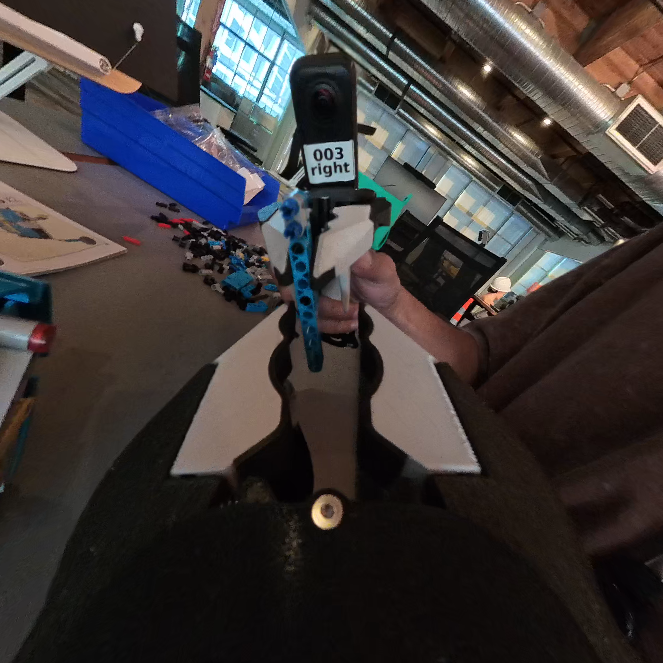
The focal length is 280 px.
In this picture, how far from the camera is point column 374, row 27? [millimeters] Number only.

3926

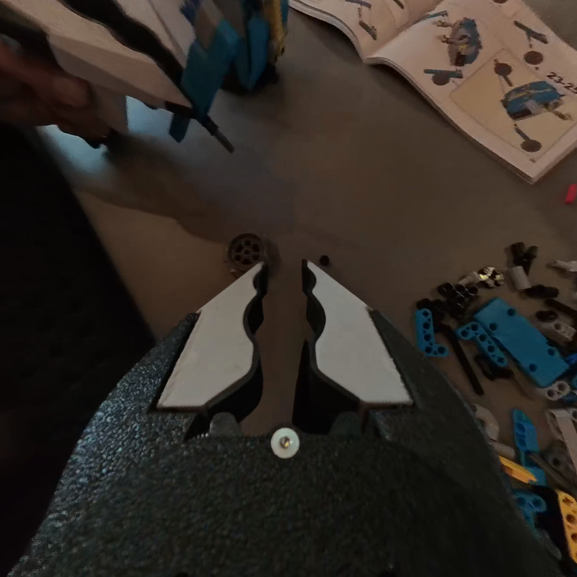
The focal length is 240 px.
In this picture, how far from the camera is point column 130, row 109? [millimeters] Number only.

242

